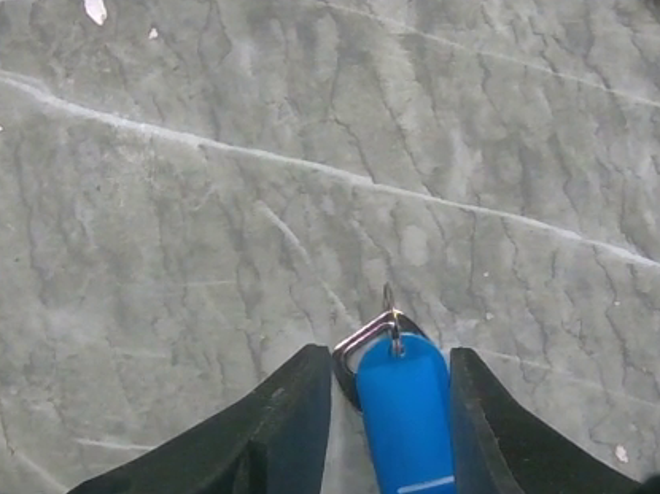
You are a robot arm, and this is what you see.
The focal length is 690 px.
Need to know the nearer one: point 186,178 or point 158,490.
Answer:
point 158,490
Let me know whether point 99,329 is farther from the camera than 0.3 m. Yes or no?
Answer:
no
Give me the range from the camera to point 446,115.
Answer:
0.174 m
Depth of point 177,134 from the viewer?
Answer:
0.177 m
